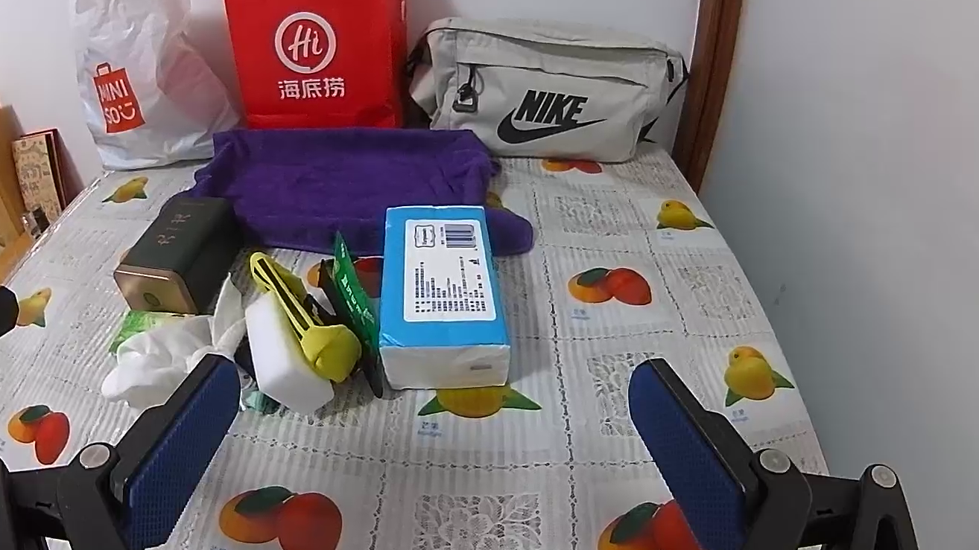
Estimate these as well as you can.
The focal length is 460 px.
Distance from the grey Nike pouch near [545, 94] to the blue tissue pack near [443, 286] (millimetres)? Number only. 338
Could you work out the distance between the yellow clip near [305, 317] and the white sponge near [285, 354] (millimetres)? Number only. 29
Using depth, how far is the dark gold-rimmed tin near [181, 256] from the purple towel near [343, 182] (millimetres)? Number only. 242
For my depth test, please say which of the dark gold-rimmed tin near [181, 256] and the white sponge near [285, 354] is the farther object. dark gold-rimmed tin
